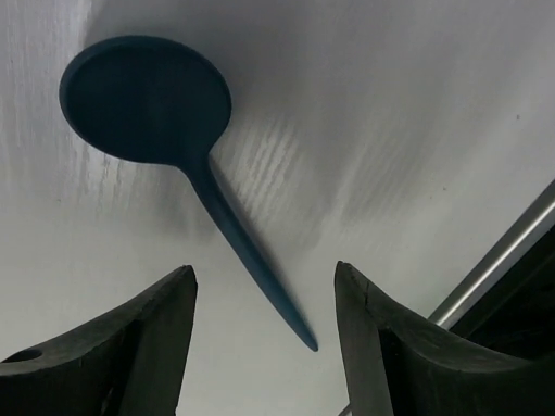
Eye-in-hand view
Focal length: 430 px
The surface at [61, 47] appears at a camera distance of 11 centimetres.
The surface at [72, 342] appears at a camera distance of 8 centimetres.
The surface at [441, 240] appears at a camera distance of 18 centimetres.
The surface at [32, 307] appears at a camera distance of 17 centimetres.
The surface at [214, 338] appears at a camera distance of 20 centimetres.
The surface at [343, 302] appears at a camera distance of 13 centimetres.
